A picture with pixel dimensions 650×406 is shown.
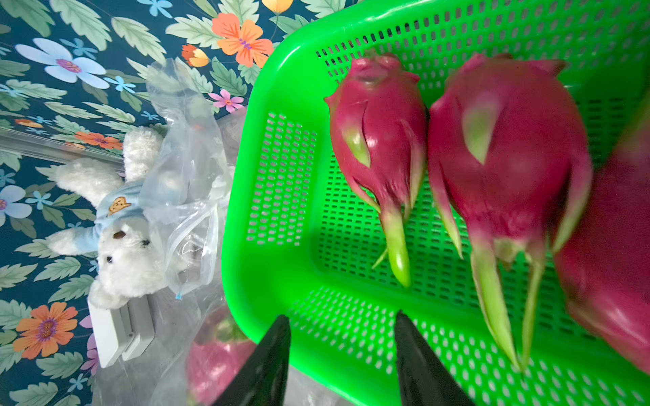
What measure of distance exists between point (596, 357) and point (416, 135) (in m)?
0.186

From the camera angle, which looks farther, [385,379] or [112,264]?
[112,264]

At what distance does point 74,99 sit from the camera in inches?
15.60

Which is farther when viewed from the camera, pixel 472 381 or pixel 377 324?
pixel 377 324

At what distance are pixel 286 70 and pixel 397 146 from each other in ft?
0.453

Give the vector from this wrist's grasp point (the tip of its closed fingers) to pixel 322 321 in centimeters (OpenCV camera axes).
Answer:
(-0.9, 4.6, 9.7)

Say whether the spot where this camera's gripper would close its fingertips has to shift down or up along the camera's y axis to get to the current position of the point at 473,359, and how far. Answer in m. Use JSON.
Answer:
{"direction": "down", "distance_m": 0.054}

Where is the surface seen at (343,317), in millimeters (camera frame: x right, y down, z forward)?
(9, 96, 197)

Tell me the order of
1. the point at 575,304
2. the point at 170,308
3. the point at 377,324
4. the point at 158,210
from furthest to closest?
1. the point at 170,308
2. the point at 158,210
3. the point at 377,324
4. the point at 575,304

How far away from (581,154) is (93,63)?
540 millimetres

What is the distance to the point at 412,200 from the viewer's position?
181 mm

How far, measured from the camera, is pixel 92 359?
0.574 metres

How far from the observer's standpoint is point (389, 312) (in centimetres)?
20.1

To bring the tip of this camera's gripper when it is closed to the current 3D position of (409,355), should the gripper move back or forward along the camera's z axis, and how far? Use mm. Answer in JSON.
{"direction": "back", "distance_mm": 20}

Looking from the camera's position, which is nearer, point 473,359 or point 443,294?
point 473,359

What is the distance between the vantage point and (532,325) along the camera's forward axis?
0.129m

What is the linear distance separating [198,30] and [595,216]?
39.5cm

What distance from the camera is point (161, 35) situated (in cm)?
28.4

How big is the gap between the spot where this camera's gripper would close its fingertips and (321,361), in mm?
86

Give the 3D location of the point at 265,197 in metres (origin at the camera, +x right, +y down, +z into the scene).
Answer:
(-0.070, -0.001, 0.238)

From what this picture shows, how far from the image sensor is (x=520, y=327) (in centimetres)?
17.4

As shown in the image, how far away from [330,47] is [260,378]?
0.226 meters

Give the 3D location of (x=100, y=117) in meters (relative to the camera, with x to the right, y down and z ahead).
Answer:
(-0.457, -0.148, 0.445)

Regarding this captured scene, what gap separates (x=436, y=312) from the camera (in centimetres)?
20.1

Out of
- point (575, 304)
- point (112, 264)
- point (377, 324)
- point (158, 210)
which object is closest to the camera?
point (575, 304)

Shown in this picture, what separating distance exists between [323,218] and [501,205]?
188 mm

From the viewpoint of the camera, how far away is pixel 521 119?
0.122 metres
